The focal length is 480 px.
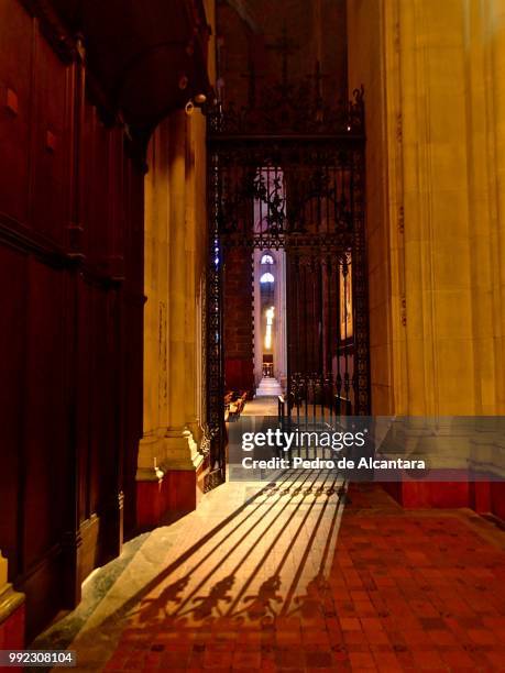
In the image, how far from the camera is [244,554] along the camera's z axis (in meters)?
4.02

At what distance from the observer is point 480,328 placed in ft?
17.2

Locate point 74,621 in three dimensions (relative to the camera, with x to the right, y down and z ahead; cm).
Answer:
(-107, 172, 288)

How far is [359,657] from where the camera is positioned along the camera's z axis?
2.53 m

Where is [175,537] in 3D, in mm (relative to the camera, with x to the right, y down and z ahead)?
(-703, 1833, 4379)

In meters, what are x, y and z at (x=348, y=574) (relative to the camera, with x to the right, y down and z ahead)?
(0.72, 1.78, 3.59)

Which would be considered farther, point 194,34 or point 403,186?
point 403,186

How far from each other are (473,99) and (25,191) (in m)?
4.86

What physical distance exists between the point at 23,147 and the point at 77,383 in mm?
1494

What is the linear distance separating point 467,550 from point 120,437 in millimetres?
3075

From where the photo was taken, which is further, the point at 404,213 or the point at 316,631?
the point at 404,213

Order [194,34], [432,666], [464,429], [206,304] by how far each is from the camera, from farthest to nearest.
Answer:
1. [206,304]
2. [464,429]
3. [194,34]
4. [432,666]

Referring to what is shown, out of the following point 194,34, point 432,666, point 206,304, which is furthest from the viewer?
point 206,304

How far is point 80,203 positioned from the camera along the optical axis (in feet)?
10.9

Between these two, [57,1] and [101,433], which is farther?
[101,433]

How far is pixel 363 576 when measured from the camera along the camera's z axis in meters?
3.54

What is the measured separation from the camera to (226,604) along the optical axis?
10.3 ft

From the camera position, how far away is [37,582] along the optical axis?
2777mm

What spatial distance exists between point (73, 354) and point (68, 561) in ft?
4.35

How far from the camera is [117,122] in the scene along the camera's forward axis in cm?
416

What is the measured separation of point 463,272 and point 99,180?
3942 millimetres

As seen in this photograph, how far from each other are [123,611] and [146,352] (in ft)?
8.18

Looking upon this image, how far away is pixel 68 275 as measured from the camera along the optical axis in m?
3.19
